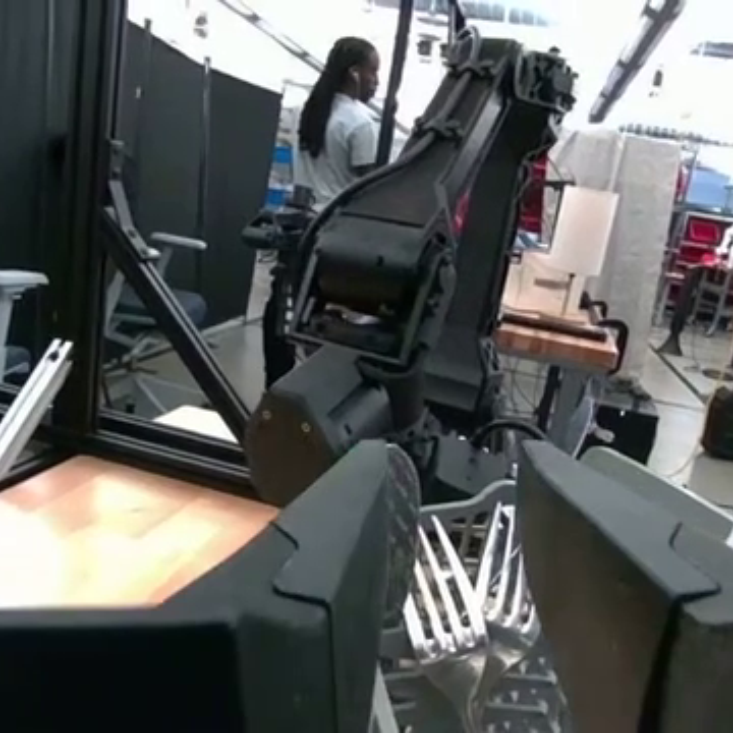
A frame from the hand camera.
(1) Tell me whether the jaws would still fall short of the silver fork located at (457, 681) once pushed 4 centimetres along their axis. (Y/N)
Solution: Y.
(2) Check whether the silver fork located at (457, 681) lies right of the TCP. (Y/N)
Solution: Y.
(3) Please report the up or down distance, in the wrist camera image, between the gripper's pointing line and the silver fork located at (457, 681). (in centimetres) No need to be exact. Say it as you would aloud.
Solution: Thirteen centimetres down.
